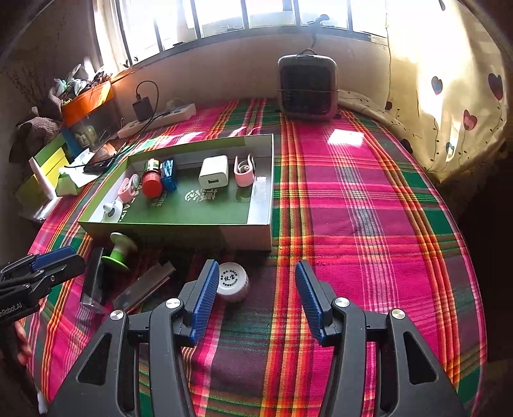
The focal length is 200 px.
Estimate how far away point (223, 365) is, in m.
0.106
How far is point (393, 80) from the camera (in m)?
0.315
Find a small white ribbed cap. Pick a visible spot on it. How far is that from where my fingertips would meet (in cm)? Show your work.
Where the fingertips would meet: at (256, 269), depth ~ 12.9 cm
Small white ribbed cap: at (232, 281), depth ~ 13.2 cm
Forward = object depth - fingertip depth = 13.2 - 12.9 = 0.3 cm
Right of the fingertips ~ -1.7 cm
Down from the fingertips ~ 1.0 cm
Straight-line distance = sqrt(forward**2 + right**2 + down**2) = sqrt(0.3**2 + (-1.7)**2 + 1.0**2) = 2.0 cm
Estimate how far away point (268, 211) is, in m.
0.194
